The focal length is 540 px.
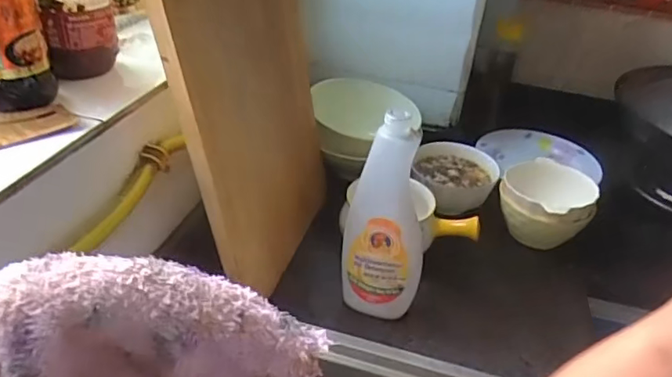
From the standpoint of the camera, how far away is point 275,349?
9.01 inches

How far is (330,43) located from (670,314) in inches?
36.65

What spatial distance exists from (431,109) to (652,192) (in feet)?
1.353

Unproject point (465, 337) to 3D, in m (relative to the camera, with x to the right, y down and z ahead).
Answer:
(0.159, 0.183, 0.659)

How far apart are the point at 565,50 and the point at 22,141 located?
1.076 m

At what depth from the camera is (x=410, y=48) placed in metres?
1.254

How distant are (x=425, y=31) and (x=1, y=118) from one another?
3.080 ft

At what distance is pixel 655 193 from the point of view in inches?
37.13

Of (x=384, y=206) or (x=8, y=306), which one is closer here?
(x=8, y=306)

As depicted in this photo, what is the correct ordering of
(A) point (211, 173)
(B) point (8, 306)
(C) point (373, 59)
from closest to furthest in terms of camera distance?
(B) point (8, 306) < (A) point (211, 173) < (C) point (373, 59)

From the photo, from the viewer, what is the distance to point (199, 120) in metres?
0.496

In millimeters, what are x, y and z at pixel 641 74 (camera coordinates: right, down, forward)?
(590, -220, 1042)

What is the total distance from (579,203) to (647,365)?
1.395ft

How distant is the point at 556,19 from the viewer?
1144mm

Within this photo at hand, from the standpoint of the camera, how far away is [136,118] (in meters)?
0.553

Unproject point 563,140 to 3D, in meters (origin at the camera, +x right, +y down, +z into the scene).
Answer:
(0.449, -0.095, 1.063)

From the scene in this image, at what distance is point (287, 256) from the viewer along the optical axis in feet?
2.325

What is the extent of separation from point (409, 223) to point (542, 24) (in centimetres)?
77.1

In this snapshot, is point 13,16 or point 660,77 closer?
point 13,16

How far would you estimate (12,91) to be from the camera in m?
0.492

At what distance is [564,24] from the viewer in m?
1.148

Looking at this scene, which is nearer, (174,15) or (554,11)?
(174,15)

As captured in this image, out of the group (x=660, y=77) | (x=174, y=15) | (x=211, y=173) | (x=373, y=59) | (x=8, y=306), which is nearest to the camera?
(x=8, y=306)
